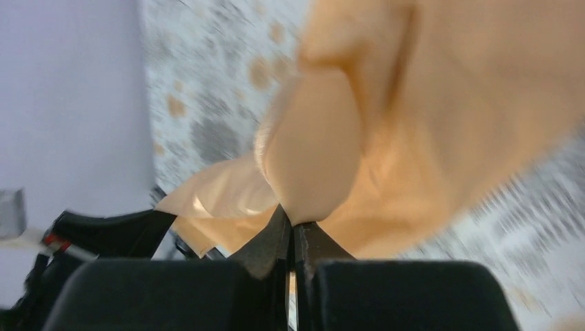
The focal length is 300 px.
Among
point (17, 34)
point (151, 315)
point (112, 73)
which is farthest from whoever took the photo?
point (112, 73)

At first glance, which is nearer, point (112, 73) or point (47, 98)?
point (47, 98)

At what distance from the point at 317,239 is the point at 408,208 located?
180mm

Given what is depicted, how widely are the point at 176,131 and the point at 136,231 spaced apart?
0.909 feet

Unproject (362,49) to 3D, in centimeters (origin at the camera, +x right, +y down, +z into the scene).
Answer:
(5.1, -9.0, 22.6)

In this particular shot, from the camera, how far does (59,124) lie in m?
0.590

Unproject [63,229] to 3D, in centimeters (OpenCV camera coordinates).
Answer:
(-23.5, 6.1, 29.9)

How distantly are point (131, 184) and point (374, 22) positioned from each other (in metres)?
0.720

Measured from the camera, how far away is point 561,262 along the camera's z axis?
18.5 centimetres

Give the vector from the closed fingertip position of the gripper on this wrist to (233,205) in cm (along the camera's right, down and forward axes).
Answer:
(-6.0, 1.7, 14.2)

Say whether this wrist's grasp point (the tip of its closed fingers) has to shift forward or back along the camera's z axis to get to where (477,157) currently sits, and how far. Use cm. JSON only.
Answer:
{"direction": "forward", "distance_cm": 5.4}

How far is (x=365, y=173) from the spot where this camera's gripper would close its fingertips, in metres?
0.134

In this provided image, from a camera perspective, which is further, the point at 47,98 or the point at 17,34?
the point at 47,98

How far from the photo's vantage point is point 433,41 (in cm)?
20.6

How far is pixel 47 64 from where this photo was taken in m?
0.543

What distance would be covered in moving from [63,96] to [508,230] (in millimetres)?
731

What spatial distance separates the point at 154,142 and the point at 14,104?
0.797 feet

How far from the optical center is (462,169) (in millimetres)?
211

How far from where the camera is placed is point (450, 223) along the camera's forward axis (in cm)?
23.0

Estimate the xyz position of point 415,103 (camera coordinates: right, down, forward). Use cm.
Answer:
(9.1, -5.0, 22.4)

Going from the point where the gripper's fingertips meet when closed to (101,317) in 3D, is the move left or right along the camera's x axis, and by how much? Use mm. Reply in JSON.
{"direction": "left", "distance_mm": 19}

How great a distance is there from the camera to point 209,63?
1.423 feet

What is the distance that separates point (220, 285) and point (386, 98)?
9.10 inches

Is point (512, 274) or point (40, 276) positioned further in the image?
point (40, 276)

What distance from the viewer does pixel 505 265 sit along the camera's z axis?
20.8 cm

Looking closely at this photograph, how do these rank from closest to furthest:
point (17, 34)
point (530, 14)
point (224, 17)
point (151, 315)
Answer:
point (151, 315) < point (530, 14) < point (224, 17) < point (17, 34)

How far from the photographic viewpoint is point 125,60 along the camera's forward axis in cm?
62.7
